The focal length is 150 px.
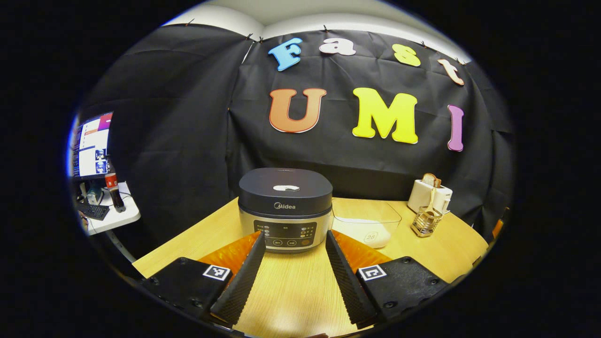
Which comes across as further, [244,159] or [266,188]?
[244,159]

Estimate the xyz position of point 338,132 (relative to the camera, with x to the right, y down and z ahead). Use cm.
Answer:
(18.3, -20.3, 66.3)

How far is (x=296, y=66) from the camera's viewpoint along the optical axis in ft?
2.181

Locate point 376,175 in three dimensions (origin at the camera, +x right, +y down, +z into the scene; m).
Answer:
(0.373, 0.026, 0.650)

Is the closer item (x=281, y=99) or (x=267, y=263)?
(x=267, y=263)

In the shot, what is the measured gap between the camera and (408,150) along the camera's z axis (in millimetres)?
564

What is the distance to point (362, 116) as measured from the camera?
0.607 meters

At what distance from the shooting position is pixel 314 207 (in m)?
0.262

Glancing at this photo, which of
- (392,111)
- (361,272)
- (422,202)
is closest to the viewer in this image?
(361,272)

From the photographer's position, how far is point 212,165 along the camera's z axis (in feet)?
2.465

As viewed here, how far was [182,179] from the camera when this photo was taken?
0.624 m

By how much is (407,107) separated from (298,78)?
0.593m

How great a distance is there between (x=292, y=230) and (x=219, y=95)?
900 millimetres

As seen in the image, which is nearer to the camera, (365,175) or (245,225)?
(245,225)

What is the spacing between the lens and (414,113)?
495 millimetres

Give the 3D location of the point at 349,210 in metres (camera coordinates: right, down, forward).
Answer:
(0.208, 0.190, 0.580)

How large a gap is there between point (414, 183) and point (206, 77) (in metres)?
1.292

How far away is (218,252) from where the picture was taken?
0.089 m

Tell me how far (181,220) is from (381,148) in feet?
3.845

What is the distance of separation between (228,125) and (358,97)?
0.730 m

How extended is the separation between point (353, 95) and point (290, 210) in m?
0.662

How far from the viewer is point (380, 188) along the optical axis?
67.1 cm

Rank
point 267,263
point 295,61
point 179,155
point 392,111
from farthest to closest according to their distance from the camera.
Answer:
point 295,61
point 179,155
point 392,111
point 267,263
